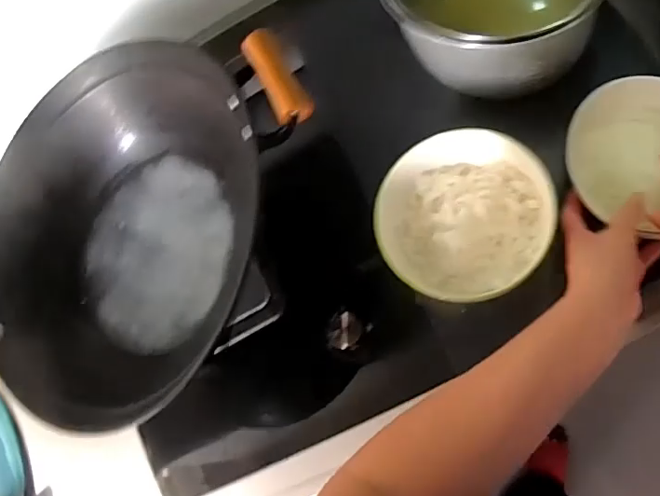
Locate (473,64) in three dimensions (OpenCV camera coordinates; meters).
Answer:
(0.126, -0.171, 0.498)

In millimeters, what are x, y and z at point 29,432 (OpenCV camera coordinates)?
(-469, 257, 745)

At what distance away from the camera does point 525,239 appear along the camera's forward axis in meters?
0.468

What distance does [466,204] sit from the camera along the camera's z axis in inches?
19.42

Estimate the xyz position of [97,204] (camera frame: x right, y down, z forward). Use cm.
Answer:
(-28.8, -5.4, 65.8)

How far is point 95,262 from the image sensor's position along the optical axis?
0.641 metres

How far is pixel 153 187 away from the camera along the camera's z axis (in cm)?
64.2

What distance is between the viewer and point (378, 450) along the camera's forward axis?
360 mm

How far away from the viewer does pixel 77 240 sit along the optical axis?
0.624 m

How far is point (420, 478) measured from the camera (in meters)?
0.341

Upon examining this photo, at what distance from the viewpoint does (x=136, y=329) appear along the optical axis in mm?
604

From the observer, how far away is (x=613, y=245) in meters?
0.403
